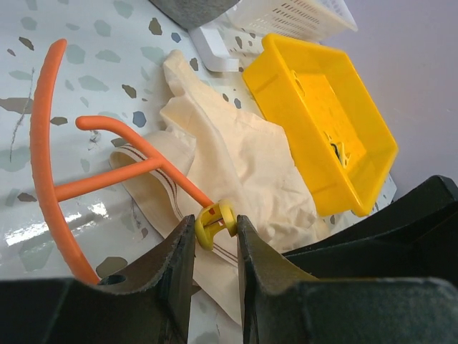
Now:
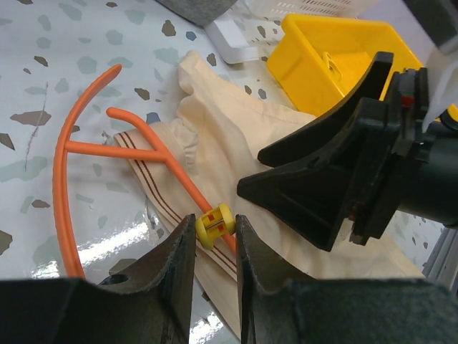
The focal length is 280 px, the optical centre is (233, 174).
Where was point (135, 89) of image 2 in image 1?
[123, 85]
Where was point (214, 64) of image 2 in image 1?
[196, 68]
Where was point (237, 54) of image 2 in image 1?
[220, 63]
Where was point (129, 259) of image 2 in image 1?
[115, 257]
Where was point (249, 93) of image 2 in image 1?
[227, 101]
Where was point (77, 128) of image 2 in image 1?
[64, 120]
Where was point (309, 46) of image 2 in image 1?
[285, 67]
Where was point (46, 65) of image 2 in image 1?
[32, 49]
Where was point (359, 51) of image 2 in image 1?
[319, 73]
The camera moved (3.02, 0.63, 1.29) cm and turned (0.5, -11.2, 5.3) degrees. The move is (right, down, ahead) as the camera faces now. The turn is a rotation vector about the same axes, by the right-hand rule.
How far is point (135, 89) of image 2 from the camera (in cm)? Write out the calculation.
Match in image 1: (123, 85)
Lens distortion: small
With the camera's turn undone = (123, 85) rotated by (-0.5, 11.2, -5.3) degrees = (175, 100)
Shift in x = 175 - 135 = 40 px
Pixels from centre = 175 - 233 = -58 px
Depth = (focal length · move right - pixels from centre · move ahead) / shift = (280 · 3.02 - (-58) · 1.29) / 40 = (845.6 - (-74.82)) / 40 = 920.42 / 40 = 23.0 cm
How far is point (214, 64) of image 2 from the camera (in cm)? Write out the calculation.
Match in image 1: (196, 68)
Lens distortion: small
With the camera's turn undone = (196, 68) rotated by (-0.5, 11.2, -5.3) degrees = (242, 73)
Shift in x = 242 - 214 = 28 px
Pixels from centre = 242 - 233 = 9 px
Depth = (focal length · move right - pixels from centre · move ahead) / shift = (280 · 3.02 - 9 · 1.29) / 28 = (845.6 - 11.61) / 28 = 833.99 / 28 = 29.8 cm
